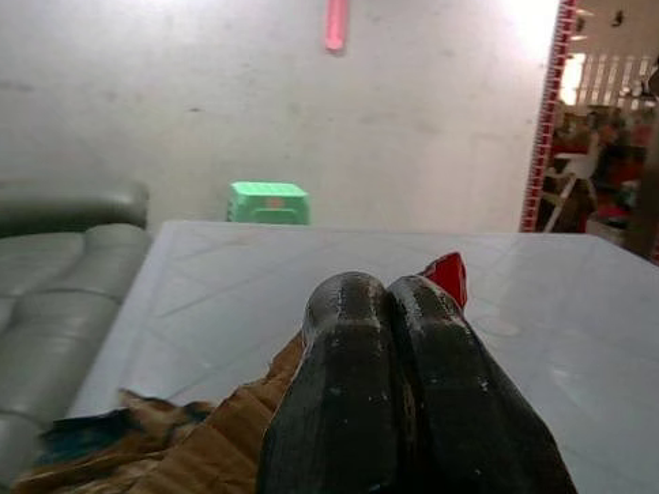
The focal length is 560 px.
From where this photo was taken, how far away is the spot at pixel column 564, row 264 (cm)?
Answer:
About 83.8 centimetres.
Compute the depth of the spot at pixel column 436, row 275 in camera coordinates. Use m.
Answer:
About 0.125 metres.
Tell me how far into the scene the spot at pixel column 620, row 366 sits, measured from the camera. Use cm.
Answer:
About 49.8 centimetres.
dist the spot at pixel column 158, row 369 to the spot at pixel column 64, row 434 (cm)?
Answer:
About 12.9 centimetres.
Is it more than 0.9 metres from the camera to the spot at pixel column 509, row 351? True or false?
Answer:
False.
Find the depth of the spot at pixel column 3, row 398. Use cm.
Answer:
About 86.1 centimetres.
